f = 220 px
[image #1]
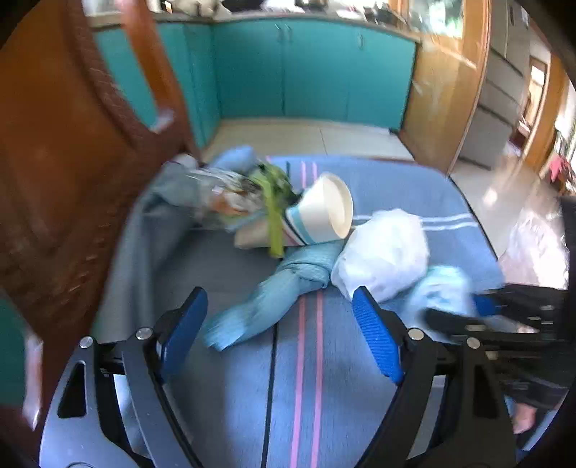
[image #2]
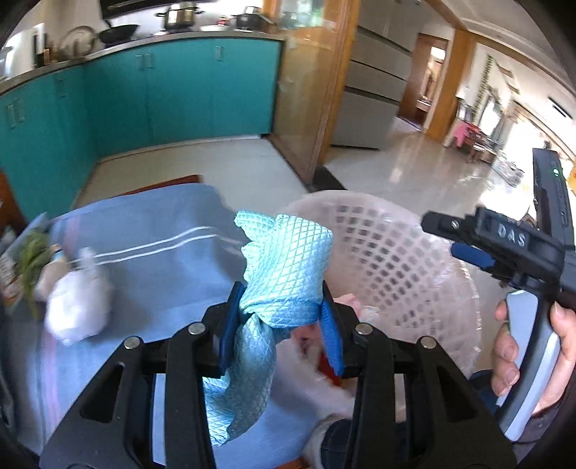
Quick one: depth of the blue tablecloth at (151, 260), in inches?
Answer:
8.6
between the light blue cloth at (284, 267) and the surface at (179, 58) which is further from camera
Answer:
surface at (179, 58)
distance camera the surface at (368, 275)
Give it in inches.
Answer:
13.5
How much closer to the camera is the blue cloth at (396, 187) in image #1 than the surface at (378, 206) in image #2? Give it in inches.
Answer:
1.6
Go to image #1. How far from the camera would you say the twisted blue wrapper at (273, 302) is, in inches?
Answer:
5.4
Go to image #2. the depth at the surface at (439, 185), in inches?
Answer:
62.9
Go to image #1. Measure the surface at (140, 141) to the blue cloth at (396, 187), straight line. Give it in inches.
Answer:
11.6
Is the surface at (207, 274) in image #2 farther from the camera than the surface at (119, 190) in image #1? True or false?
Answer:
true
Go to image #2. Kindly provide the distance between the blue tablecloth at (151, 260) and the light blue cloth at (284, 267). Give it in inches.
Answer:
7.4
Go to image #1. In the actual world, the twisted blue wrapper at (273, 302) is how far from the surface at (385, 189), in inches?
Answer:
8.0
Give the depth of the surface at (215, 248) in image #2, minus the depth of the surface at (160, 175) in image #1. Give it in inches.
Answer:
2.6
